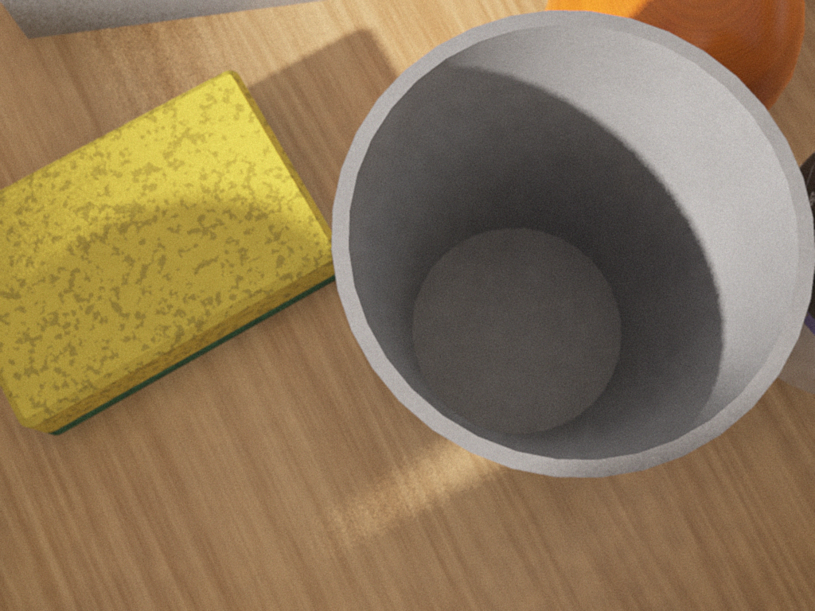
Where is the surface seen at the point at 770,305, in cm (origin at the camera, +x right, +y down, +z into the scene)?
(6.7, 0.0, 20.5)

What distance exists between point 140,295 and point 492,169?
90 millimetres

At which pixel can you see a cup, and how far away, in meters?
(573, 243), 0.293 meters

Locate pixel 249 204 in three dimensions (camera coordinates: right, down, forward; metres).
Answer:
(-0.039, -0.025, 0.273)

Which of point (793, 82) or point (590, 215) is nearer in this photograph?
point (590, 215)

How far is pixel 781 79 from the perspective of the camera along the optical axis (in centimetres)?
26.4

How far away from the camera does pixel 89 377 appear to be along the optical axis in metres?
0.264

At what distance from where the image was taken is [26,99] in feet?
0.999

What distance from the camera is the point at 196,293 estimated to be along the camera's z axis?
0.881ft

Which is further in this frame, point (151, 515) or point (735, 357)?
point (151, 515)

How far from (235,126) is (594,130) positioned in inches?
3.62

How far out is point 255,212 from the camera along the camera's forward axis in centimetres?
27.3

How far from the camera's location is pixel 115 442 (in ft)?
0.937

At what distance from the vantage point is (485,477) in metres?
0.285

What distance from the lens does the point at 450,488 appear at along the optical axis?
284 mm

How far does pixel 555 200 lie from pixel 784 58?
0.063m

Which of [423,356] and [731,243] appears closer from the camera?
[731,243]

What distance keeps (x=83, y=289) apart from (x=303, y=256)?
54mm
